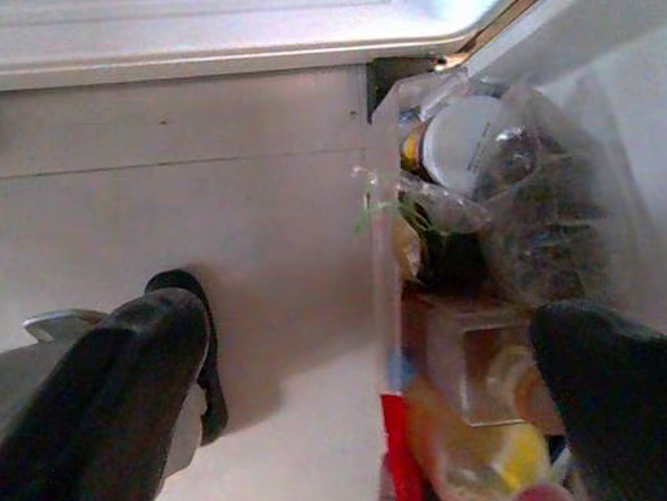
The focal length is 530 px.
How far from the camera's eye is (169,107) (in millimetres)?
555

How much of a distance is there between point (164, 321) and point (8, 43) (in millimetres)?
470

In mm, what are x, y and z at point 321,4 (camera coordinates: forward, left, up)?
(451, 11, 209)

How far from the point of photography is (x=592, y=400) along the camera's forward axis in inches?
3.25

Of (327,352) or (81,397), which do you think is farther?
(327,352)

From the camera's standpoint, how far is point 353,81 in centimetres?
57.3

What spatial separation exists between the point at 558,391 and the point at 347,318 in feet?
1.743

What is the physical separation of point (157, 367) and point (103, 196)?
0.539 m

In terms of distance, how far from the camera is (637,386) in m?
0.072

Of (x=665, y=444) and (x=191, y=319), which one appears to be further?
(x=191, y=319)

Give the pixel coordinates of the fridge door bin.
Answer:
[467,219]

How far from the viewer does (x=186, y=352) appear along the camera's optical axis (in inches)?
3.59

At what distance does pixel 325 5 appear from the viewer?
1.481 feet

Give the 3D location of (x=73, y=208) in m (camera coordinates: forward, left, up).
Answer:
(0.559, 0.279, 0.045)

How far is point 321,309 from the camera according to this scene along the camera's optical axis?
2.025 ft

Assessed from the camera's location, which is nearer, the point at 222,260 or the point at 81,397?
the point at 81,397

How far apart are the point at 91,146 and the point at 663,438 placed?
1.921 feet

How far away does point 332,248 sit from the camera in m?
0.606
